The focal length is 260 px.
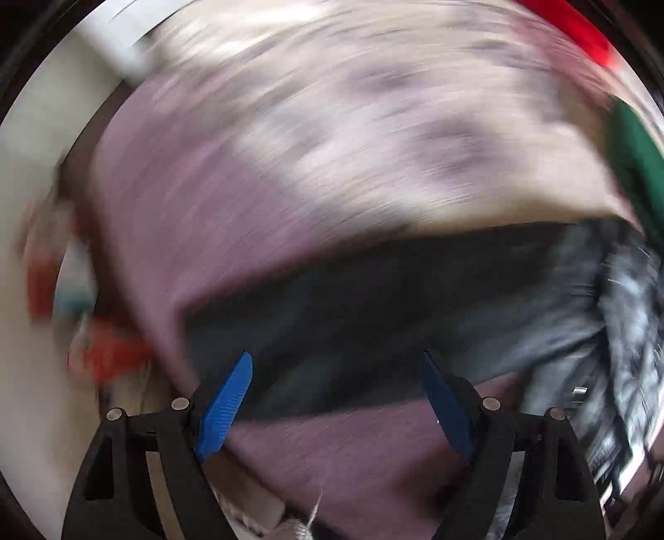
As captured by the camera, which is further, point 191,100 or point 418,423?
point 191,100

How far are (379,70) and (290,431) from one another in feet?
1.27

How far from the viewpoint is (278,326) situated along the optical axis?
183mm

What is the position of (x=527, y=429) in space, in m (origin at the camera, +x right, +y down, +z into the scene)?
(0.061, 0.046, 0.051)

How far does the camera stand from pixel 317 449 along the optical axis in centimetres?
17.5

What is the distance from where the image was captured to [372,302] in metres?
0.18

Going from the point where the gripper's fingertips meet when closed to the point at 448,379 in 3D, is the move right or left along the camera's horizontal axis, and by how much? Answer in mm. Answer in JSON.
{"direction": "right", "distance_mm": 44}

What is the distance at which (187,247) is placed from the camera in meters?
0.22

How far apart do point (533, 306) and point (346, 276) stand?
0.16 metres

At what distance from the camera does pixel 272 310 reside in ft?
0.61

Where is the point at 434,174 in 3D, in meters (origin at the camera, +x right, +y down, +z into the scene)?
(0.091, -0.096, 0.199)

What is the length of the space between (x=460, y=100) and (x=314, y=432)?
1.195 feet

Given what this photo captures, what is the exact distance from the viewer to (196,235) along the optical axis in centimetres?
21.7

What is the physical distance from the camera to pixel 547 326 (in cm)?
15.3

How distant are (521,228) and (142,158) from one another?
0.45 m

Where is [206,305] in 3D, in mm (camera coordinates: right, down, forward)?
(-111, 21, 202)

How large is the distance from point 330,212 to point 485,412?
7.15 inches

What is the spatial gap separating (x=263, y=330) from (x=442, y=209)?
0.576ft

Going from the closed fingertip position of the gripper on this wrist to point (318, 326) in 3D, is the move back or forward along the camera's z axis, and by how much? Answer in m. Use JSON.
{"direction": "forward", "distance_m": 0.049}

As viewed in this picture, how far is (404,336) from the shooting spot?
171 millimetres

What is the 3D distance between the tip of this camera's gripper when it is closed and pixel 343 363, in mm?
47

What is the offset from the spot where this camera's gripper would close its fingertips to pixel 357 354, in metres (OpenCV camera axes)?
(0.017, 0.016, 0.041)

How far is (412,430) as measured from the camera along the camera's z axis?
0.17 meters
